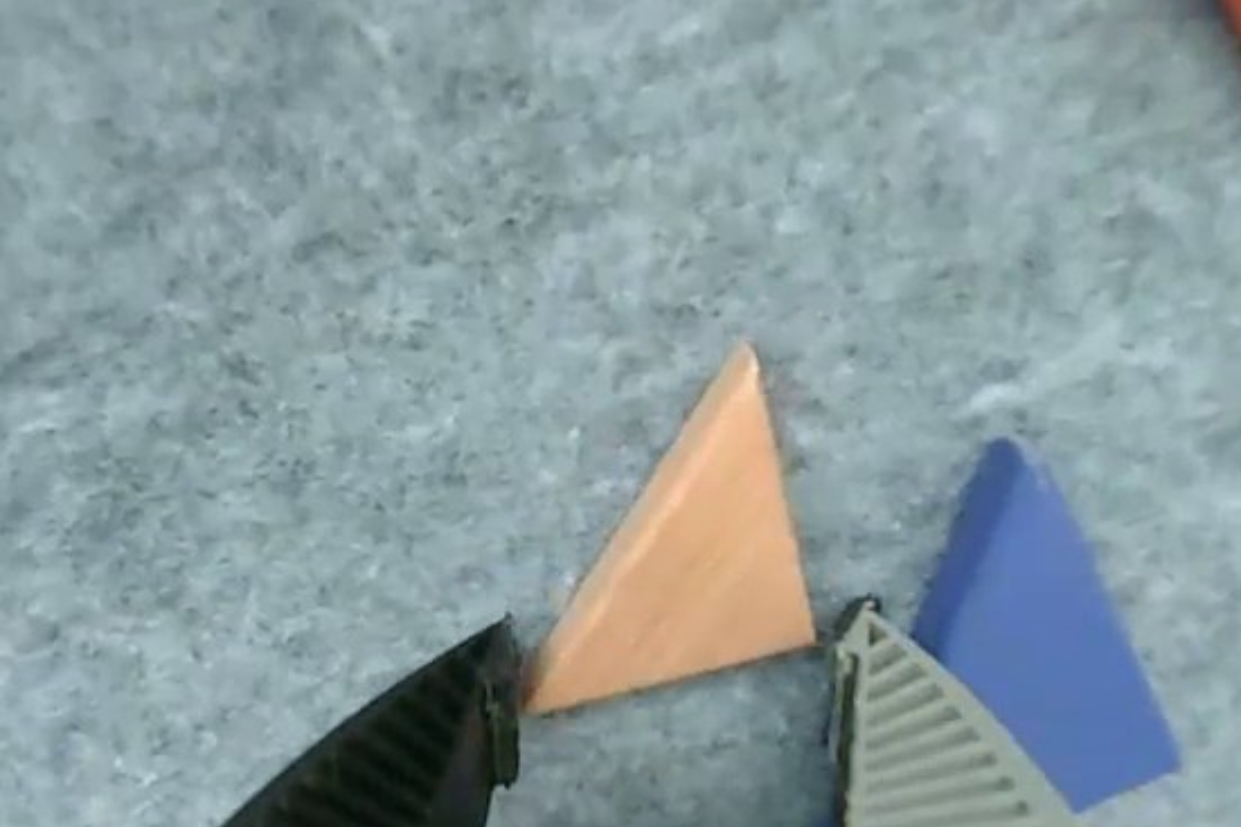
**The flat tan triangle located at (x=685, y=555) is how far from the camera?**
Maybe 10.6cm.

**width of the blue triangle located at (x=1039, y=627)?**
1.7cm

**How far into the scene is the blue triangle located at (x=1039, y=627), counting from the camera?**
Roughly 10.3cm from the viewpoint.

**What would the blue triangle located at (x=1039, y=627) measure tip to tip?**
Estimated 3.5cm.

